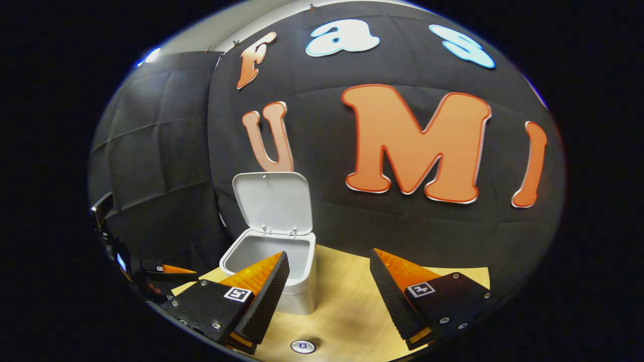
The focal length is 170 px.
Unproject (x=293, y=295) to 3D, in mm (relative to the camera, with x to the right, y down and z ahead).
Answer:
(-60, 260, 258)

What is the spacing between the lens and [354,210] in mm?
482

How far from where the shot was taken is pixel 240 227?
32.36 inches

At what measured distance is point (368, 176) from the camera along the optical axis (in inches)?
15.92

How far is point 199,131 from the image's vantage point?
63.5 centimetres

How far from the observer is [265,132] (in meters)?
0.521

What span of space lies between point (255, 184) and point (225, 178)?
0.483 m

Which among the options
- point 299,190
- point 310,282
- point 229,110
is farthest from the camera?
point 229,110

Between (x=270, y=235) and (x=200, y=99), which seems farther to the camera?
(x=200, y=99)

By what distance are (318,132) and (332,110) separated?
8.2cm

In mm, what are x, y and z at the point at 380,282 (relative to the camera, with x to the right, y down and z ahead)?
(45, 86, 98)

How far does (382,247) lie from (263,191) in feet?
1.452

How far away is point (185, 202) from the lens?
615 mm

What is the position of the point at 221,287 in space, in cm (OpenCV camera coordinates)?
(-6.0, 6.9, 6.3)

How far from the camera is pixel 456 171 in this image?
0.916 feet

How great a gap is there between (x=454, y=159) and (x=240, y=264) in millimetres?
614

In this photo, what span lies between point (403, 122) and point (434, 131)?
0.248ft

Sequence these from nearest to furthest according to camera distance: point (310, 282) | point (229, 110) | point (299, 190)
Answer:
1. point (310, 282)
2. point (299, 190)
3. point (229, 110)

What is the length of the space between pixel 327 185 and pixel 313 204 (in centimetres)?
10.6

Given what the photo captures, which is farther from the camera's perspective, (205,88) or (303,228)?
(205,88)

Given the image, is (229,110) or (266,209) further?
(229,110)

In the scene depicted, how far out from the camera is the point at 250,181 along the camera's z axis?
37.7cm

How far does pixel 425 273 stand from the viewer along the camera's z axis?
0.258 feet
